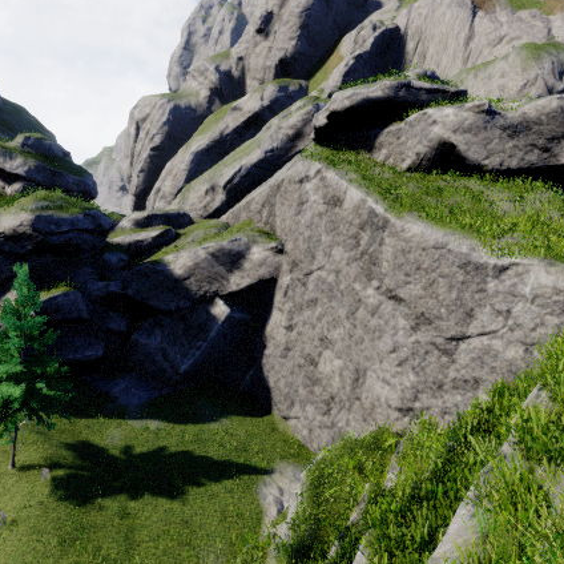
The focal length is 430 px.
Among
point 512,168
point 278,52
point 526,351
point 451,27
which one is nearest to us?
point 526,351

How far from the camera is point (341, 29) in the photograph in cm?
6680

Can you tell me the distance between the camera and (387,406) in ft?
72.2

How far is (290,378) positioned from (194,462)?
8516 mm

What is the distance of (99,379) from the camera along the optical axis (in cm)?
3322

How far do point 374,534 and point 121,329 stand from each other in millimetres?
23693

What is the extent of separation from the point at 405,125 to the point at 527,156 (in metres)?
7.10

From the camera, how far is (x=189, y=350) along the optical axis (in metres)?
31.3

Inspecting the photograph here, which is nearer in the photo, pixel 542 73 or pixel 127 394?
pixel 127 394

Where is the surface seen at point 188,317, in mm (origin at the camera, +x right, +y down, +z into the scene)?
(-7149, 2546, 31718)

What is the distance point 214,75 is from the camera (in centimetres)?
6490

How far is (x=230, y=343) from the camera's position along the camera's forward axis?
33.2 metres

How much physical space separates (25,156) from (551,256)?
35.5m

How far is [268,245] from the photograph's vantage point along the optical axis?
3014 centimetres

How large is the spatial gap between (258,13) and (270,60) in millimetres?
8631

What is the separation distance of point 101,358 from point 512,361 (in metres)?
25.7

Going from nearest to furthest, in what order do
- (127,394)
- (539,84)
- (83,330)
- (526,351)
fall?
(526,351) → (83,330) → (127,394) → (539,84)

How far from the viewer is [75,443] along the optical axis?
24104 mm

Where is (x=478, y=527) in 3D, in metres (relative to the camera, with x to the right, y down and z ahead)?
(2.80, 3.51, 6.62)

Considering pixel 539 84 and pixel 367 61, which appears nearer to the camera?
pixel 539 84

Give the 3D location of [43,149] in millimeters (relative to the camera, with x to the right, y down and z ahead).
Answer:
(-20513, -11416, 34355)

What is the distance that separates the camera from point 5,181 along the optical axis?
106 ft
